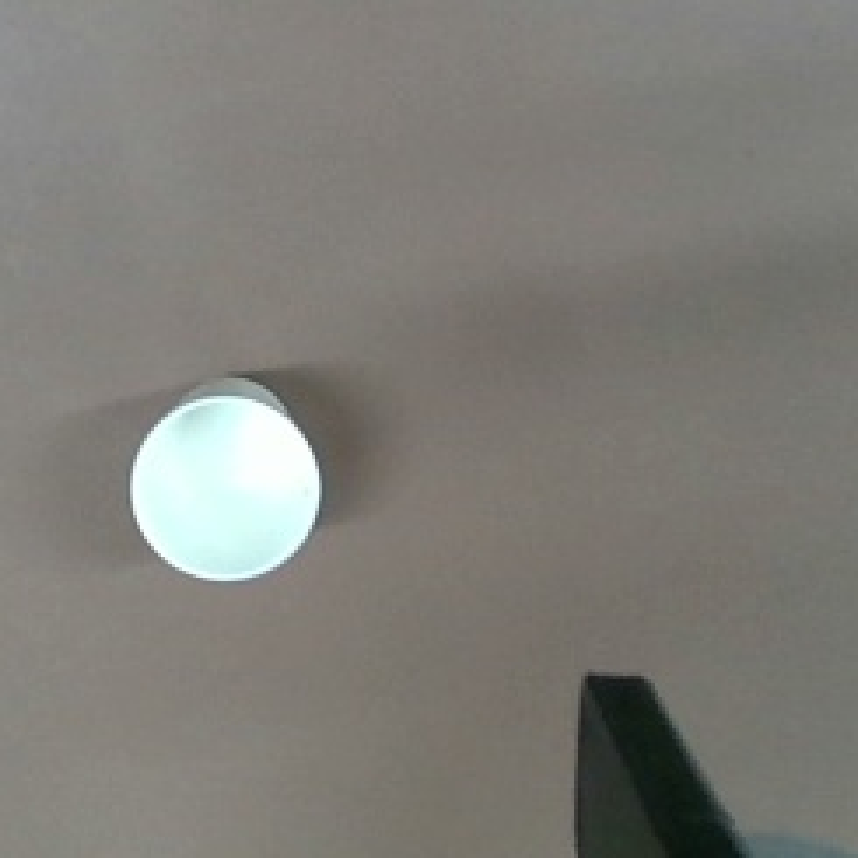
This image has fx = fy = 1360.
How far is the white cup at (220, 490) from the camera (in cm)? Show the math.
Physical span ≈ 7.6 cm
Edge pixels: (148, 542), (299, 434)
Span in the image = √((299 − 148)² + (542 − 434)²) = 186 px
Depth = focal length × physical span / span in the image = 1360 × 7.6 / 186 = 55.6 cm
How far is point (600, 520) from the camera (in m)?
0.641
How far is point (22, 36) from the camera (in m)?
0.614
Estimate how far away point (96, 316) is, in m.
0.629
